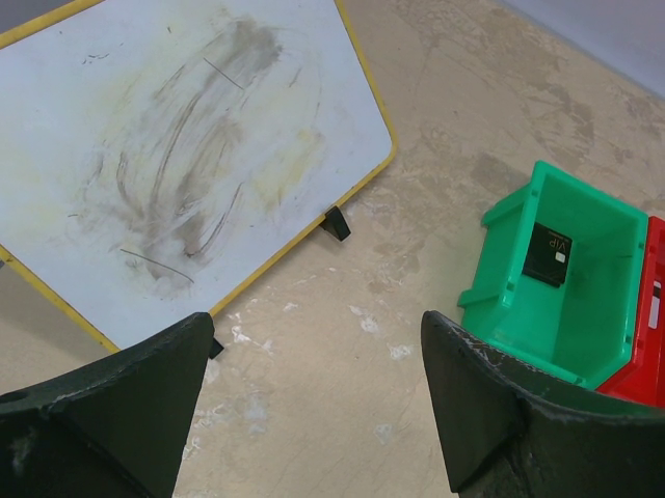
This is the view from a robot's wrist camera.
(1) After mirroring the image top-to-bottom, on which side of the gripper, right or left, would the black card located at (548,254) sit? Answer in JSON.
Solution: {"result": "right"}
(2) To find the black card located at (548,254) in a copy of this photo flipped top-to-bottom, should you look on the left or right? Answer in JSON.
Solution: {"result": "right"}
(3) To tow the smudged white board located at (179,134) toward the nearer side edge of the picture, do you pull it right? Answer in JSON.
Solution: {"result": "no"}
